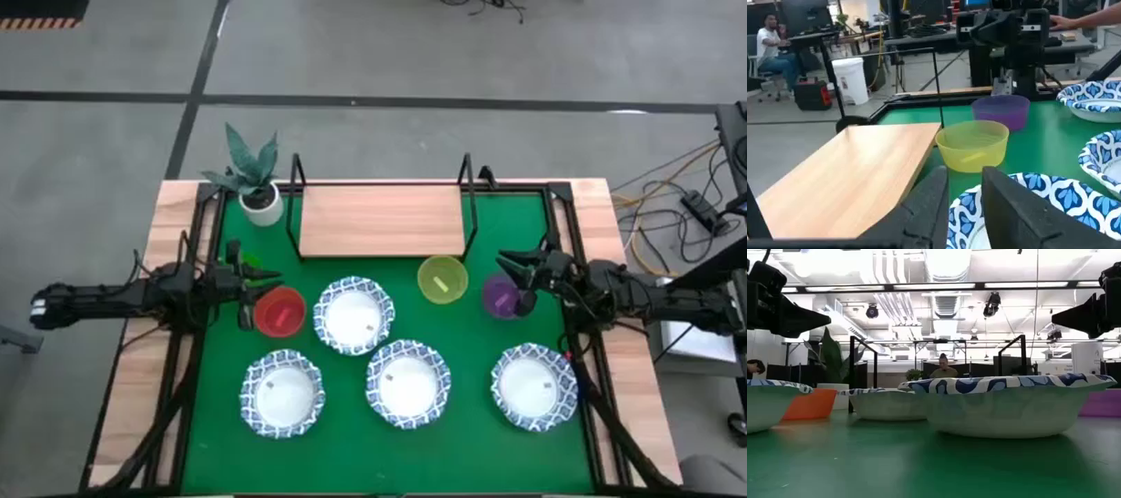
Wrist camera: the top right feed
(1) Would the shelf board near x=854, y=174 remain out ahead of the end effector after it moves 0.6 m forward? (yes/no)
Solution: no
(2) If I wanted my jaws lined up with the shelf board near x=854, y=174, how far would I slide sideways? A rough figure will do.
Solution: left by 0.13 m
